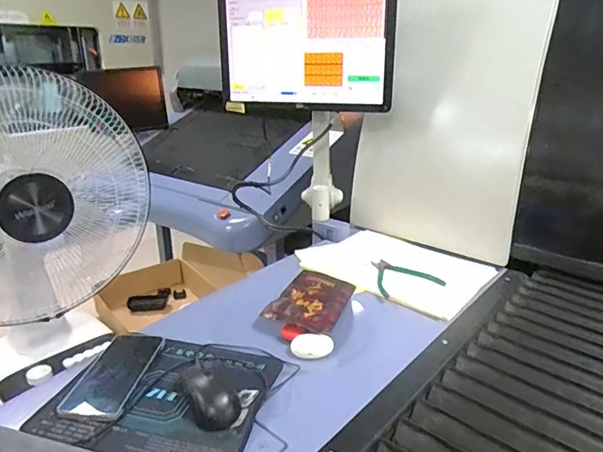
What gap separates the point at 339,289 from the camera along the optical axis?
83.5cm

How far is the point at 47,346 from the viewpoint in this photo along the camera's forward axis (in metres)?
1.05

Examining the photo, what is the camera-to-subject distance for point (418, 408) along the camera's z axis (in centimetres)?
57.4

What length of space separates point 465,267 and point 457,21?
492 mm

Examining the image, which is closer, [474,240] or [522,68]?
[522,68]

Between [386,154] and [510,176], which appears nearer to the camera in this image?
[510,176]

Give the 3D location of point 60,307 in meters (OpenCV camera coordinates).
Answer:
(-0.508, 0.171, 0.984)

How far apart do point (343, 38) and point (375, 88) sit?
0.390ft

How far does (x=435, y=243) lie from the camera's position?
3.325 feet

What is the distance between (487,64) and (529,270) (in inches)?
16.29

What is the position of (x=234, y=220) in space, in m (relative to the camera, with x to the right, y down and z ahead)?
(-0.239, -0.019, 1.658)

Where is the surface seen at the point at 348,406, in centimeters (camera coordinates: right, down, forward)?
(5.8, 22.1, 57.0)

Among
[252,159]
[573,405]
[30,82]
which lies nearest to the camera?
[573,405]

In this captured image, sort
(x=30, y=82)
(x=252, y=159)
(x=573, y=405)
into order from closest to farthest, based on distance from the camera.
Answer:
(x=573, y=405) → (x=30, y=82) → (x=252, y=159)

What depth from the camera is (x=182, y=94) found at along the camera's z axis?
248.8cm

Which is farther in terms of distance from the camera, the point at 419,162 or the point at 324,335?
the point at 419,162

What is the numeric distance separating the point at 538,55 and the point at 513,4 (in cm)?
12.3

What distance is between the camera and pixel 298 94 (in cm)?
98.6

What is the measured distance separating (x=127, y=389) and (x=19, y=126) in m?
0.60

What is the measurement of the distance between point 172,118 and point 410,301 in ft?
6.85

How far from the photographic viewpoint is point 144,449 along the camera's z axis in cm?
50.1

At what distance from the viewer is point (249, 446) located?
19.97 inches

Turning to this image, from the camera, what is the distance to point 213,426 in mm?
533
